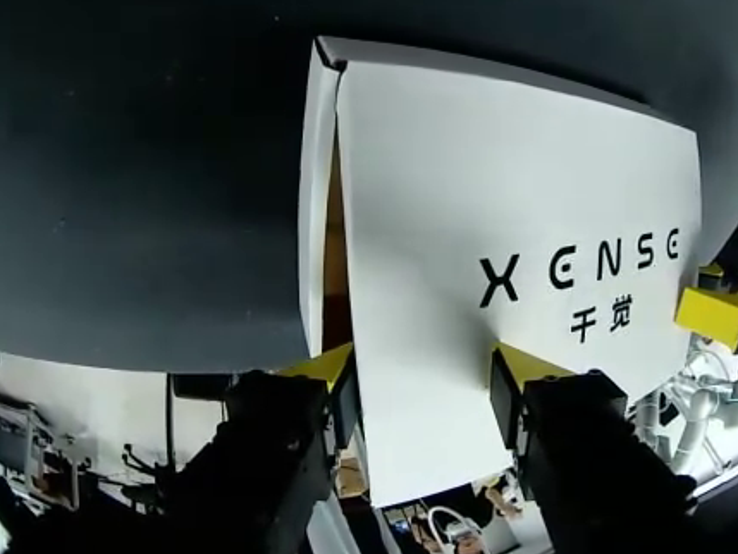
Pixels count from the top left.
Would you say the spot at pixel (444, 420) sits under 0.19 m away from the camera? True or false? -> True.
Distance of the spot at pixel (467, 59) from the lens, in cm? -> Approx. 10.8 cm.
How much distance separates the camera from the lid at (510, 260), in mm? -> Approx. 119 mm.
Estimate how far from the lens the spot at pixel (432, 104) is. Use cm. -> Approx. 9.4 cm.
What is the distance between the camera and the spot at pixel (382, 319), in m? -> Approx. 0.112 m.
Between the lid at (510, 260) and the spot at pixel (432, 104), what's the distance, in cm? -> Approx. 6.0 cm.
